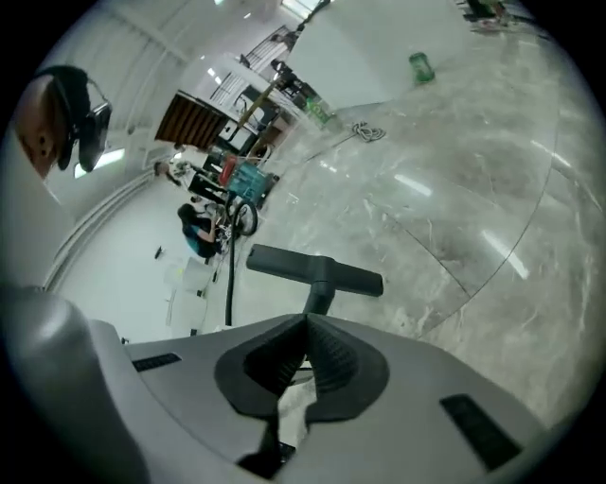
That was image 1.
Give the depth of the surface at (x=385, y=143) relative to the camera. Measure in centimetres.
43 cm

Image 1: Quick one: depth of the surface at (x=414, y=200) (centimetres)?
30 cm

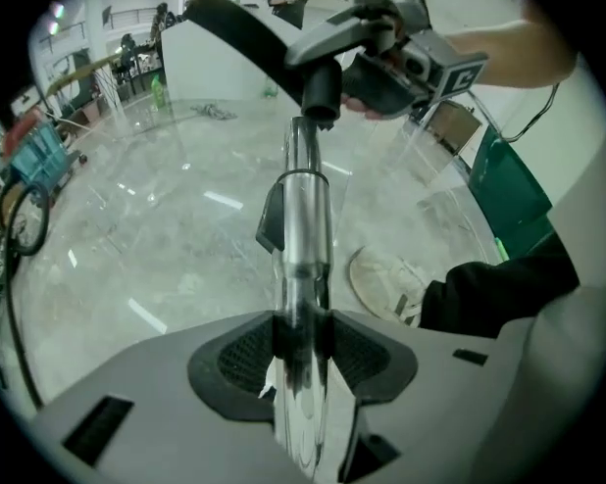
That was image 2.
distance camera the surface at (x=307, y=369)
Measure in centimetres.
9 cm

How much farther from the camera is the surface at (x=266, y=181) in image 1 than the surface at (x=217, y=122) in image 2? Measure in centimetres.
65 cm

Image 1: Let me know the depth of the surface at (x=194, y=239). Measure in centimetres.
159 cm

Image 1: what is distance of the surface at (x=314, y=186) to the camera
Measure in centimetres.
67 cm

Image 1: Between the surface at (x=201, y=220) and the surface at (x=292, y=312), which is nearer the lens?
the surface at (x=292, y=312)

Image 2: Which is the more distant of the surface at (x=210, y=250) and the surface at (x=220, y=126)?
the surface at (x=220, y=126)

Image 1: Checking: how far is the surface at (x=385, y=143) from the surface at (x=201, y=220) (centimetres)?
202 cm

